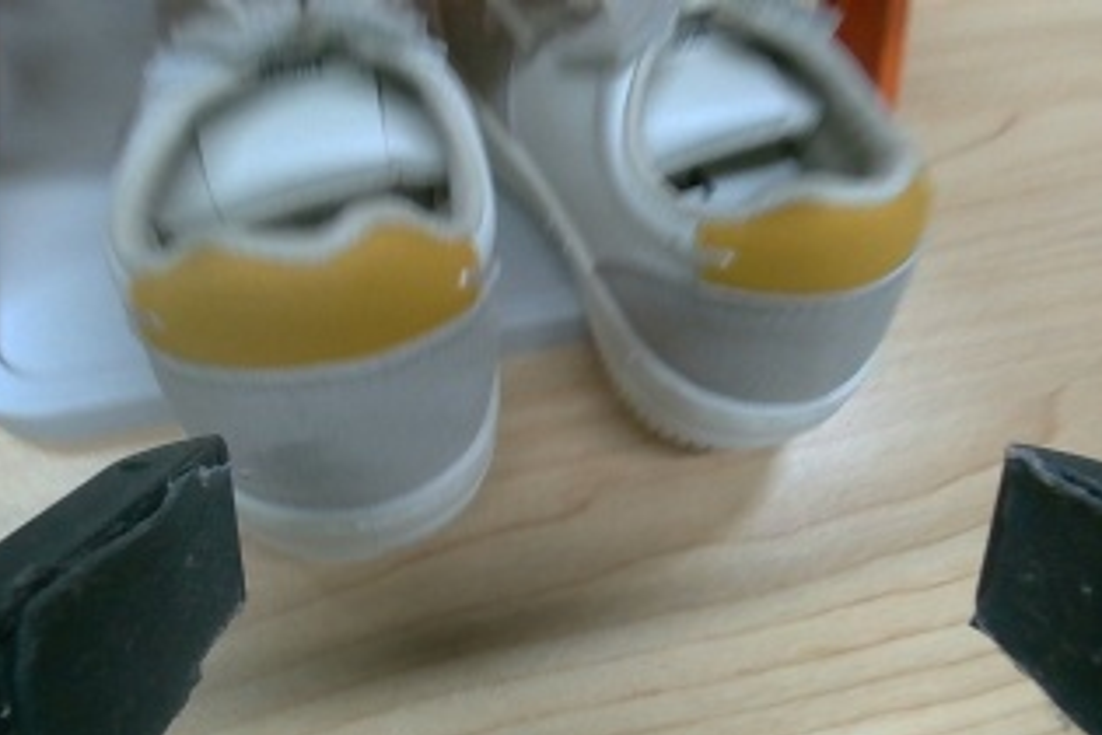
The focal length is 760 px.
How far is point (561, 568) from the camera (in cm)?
17.0
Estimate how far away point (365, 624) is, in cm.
16.0
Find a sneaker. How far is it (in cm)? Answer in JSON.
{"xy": [369, 379], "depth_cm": 10.9}
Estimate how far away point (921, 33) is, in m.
0.27
